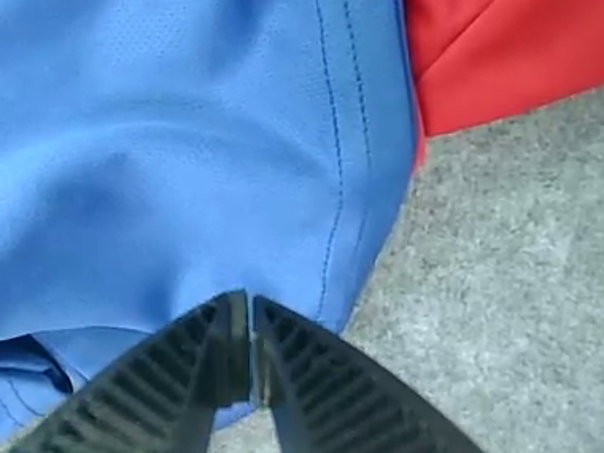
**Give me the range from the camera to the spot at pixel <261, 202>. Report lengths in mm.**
173

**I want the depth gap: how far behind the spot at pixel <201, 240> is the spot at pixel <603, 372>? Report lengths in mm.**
29

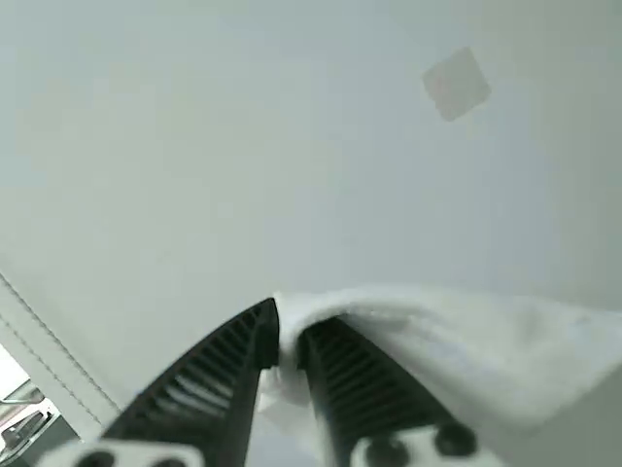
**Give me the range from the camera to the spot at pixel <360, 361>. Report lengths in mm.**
104

